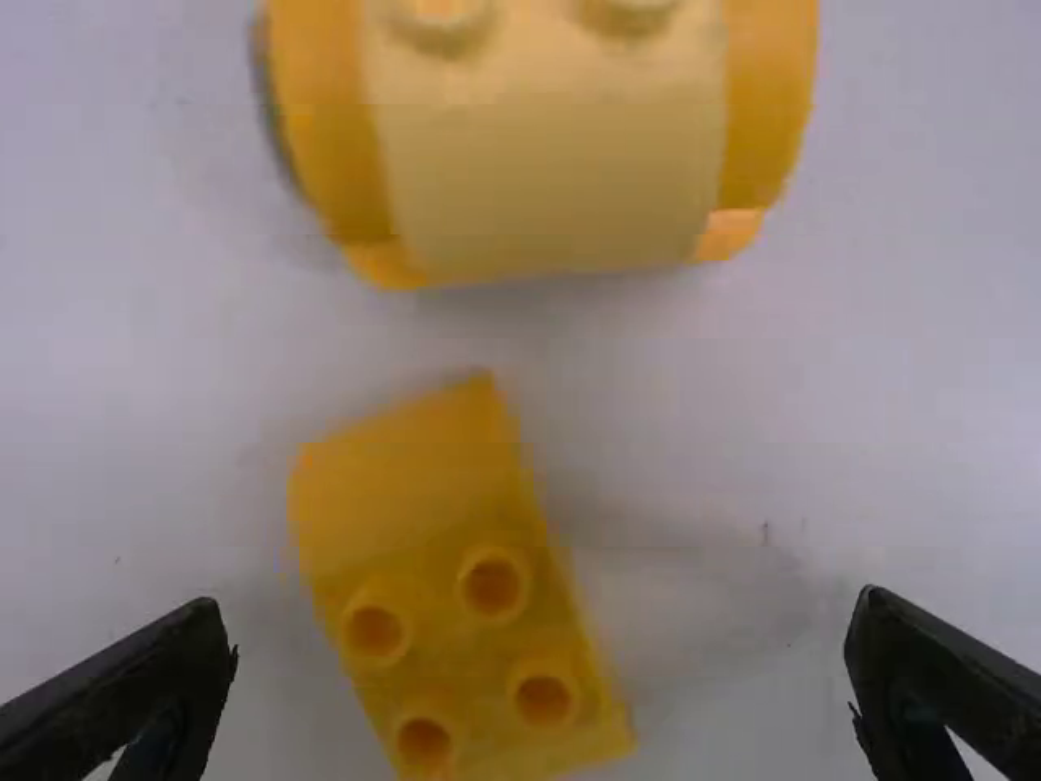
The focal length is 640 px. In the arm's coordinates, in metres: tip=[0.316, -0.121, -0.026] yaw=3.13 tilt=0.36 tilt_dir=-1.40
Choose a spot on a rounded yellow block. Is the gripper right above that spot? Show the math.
Rounded yellow block: at (309, 41)
Where the gripper would land: (537, 627)
Offset right in the image ≈ -0.019 m
Offset up in the image ≈ 0.073 m
Image right, in the arm's axes = (cos(yaw), sin(yaw)) = (cos(3.13), sin(3.13)) = (-1.000, 0.012)
Image up, in the arm's axes = (-sin(yaw), cos(yaw)) = (-0.012, -1.000)
Move = offset right · image right + offset up · image up = -0.019 · (-1.000, 0.012) + 0.073 · (-0.012, -1.000) = (0.018, -0.073) m
Target = tip + move = (0.316, -0.121) + (0.018, -0.073) = (0.334, -0.194) m
Length of the move = √(0.018² + (-0.073)²) = 0.075 m
Lined up (within 0.02 m)? 0.075 ≥ 0.02, so no
